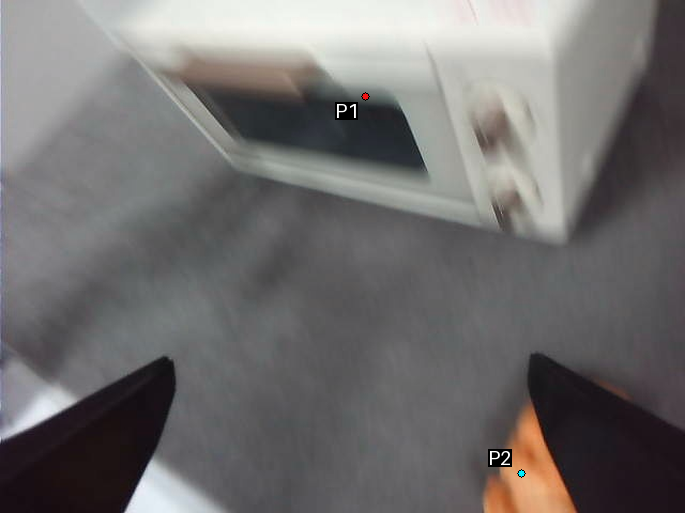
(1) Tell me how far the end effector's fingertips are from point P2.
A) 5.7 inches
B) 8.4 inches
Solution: B)
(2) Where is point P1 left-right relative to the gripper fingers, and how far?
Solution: 0.3 inches to the right.
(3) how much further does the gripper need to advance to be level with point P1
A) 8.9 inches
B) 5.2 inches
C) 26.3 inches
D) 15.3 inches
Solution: A)
